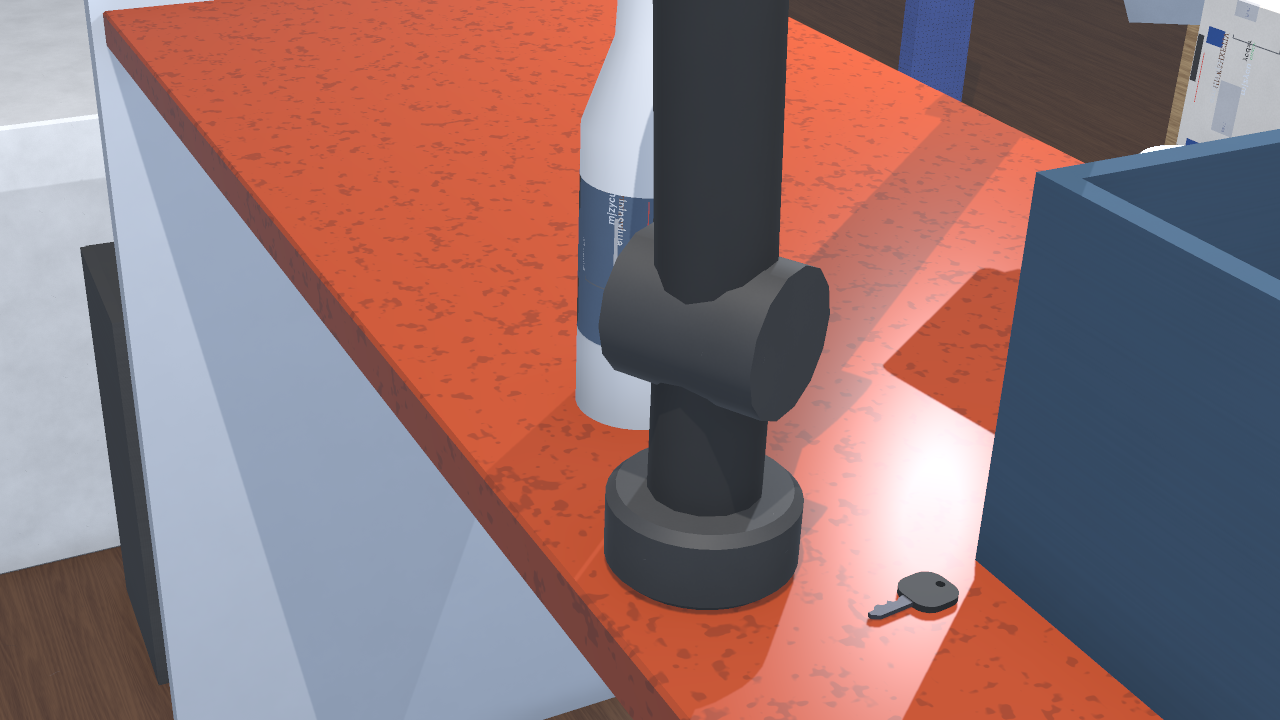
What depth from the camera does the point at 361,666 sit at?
5.679ft

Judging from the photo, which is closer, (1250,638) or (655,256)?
(1250,638)

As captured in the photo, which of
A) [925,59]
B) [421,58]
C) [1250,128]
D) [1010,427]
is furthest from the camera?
[925,59]

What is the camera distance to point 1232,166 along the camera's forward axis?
24.63 inches

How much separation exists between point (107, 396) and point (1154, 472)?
1.524m

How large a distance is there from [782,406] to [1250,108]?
11.58 inches

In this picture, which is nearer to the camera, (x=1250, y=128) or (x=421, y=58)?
(x=1250, y=128)

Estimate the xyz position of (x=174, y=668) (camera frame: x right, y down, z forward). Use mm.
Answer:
(-459, 304, 1620)

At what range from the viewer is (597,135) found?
70.2cm

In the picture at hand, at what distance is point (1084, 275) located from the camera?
582mm

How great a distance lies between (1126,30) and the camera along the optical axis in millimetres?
4479

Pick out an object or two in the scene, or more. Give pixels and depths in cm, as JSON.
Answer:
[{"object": "key", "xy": [919, 595], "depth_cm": 64.6}]

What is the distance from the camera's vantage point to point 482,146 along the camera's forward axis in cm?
107.6

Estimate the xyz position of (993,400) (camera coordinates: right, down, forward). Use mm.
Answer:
(171, 20, 795)

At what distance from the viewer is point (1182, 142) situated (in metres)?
0.787

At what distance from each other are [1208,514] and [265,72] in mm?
835

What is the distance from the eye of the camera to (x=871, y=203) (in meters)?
1.012

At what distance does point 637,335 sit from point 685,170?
0.230ft
